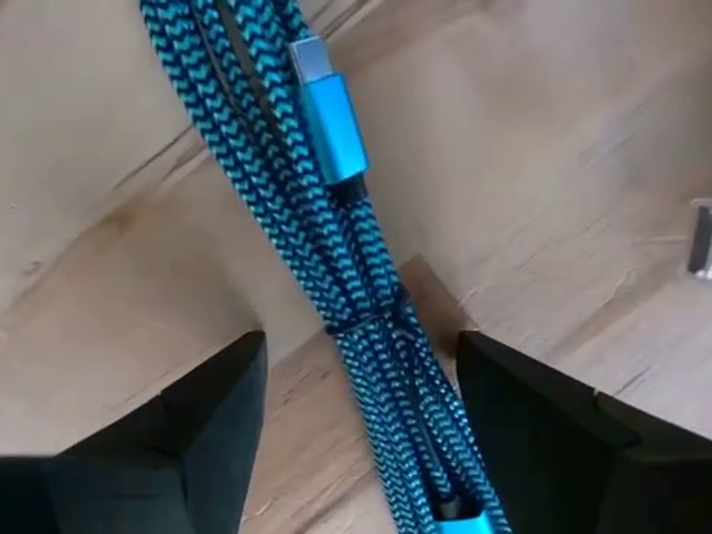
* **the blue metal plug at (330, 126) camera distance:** 8.3 cm
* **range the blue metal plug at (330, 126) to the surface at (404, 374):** 5.2 cm
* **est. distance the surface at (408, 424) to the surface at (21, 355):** 8.5 cm
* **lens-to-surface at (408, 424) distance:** 10.5 cm
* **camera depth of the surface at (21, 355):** 9.8 cm
